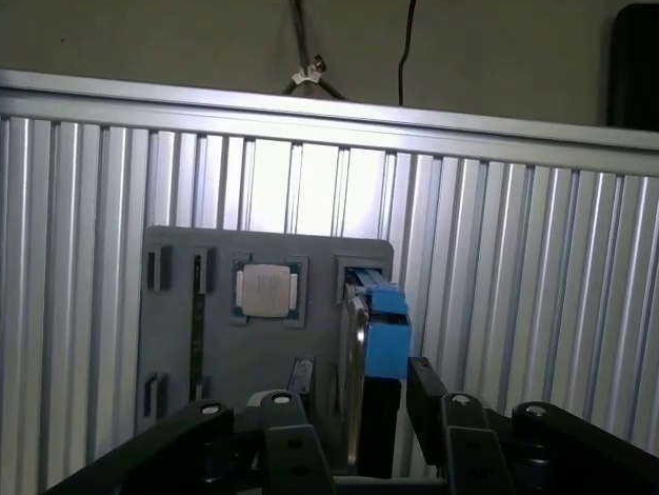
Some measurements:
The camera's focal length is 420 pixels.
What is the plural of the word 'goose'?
Geese
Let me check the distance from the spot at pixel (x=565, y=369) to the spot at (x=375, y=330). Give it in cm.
26.1 cm
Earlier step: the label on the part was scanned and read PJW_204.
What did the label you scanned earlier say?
PJW_204
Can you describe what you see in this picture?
Black gripper fingers are in front of a grey board holding a chip-like square, a thin green strip and a blue and black part, with a shiny ribbed metal surface behind it.
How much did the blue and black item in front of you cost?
Can't tell from the photo
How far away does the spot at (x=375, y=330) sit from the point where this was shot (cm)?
19.7 cm
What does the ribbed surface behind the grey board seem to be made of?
Metal, probably aluminium
